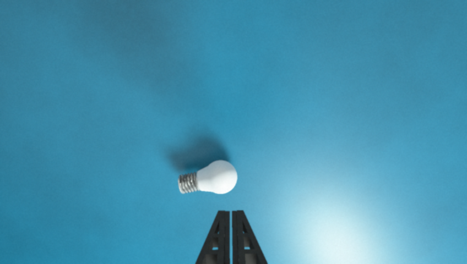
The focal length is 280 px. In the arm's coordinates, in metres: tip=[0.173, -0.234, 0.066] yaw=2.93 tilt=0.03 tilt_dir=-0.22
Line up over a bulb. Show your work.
Bulb: at (210, 179)
Where the gripper would land: (232, 184)
Error right in the picture ≈ -0.013 m
Error up in the picture ≈ 0.004 m
Picture right, in the arm's axes = (cos(yaw), sin(yaw)) = (cos(2.93), sin(2.93)) = (-0.978, 0.210)
Picture up, in the arm's axes = (-sin(yaw), cos(yaw)) = (-0.210, -0.978)
Move = error right × picture right + error up × picture up = -0.013 × (-0.978, 0.210) + 0.004 × (-0.210, -0.978) = (0.012, -0.007) m
Goal = tip + move = (0.173, -0.234) + (0.012, -0.007) = (0.185, -0.241) m
Distance to move = √(0.012² + (-0.007)²) = 0.014 m
Lined up already (within 0.02 m)? 0.014 < 0.02, so yes
